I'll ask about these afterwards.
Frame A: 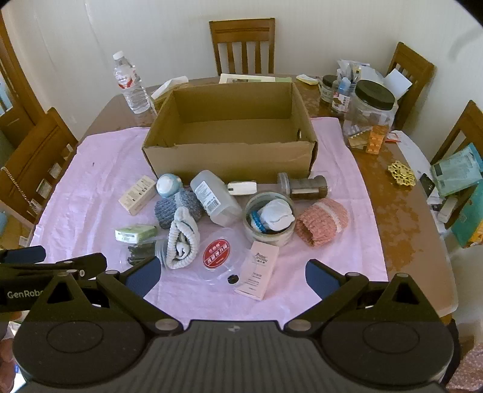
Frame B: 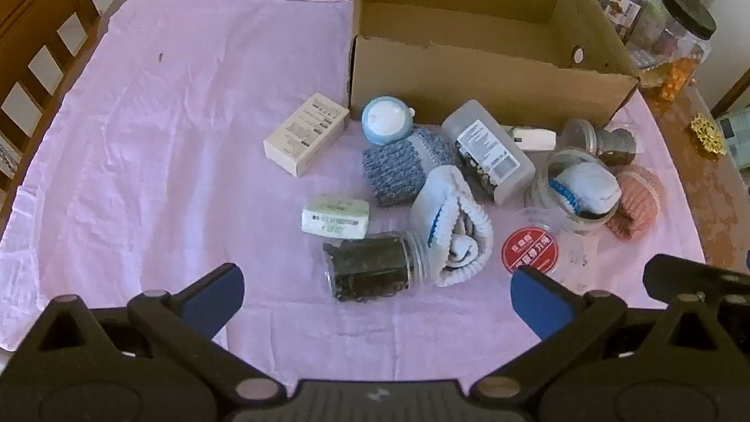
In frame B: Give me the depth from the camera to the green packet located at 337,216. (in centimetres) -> roughly 28.4 centimetres
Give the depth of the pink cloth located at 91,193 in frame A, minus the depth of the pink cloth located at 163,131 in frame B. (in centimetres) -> 7.3 centimetres
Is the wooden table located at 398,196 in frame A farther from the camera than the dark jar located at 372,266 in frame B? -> yes
